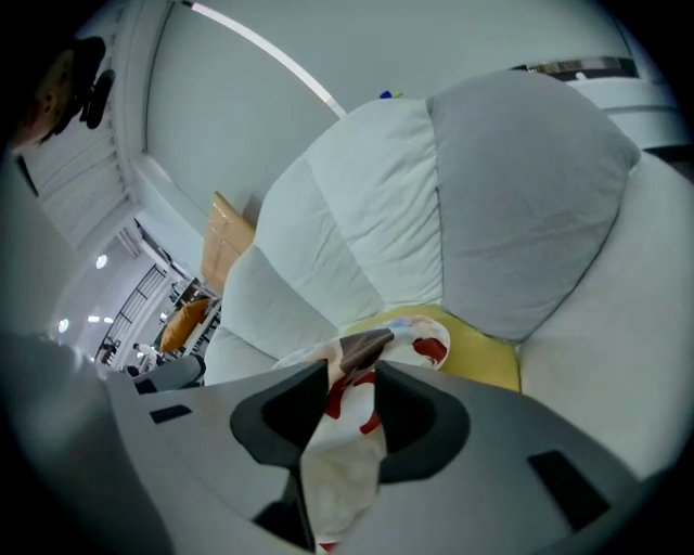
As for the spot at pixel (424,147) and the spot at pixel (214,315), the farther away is the spot at pixel (214,315).
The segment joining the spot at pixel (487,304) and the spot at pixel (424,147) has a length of 21 centimetres.
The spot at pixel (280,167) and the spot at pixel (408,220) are 116 centimetres apart.
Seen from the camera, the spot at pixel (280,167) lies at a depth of 94 centimetres.
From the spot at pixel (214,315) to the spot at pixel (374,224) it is 125 centimetres.
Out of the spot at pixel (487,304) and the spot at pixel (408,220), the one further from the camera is the spot at pixel (408,220).
